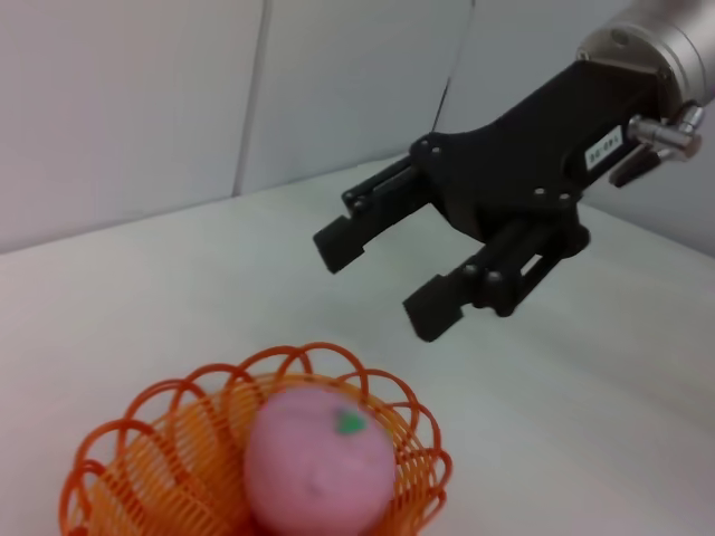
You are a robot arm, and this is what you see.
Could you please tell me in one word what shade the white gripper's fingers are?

Black

Is the point at (469, 147) less than 40 centimetres out from the lens? Yes or no?

Yes.

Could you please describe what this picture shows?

A black robotic gripper is held above a pale surface, near an orange woven basket with a round pink object in it.

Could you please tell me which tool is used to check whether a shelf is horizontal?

A spirit level

Estimate the camera's range to the basket near (133, 469). [centimeters] A rough figure will do. Say it as you would aloud.

Twenty-five centimetres.

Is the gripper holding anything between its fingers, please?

No, there is nothing between its fingers.

Report the depth value at the point at (47, 376). [centimeters] A rough figure will do. Say it as you would aloud.

Thirty-four centimetres.

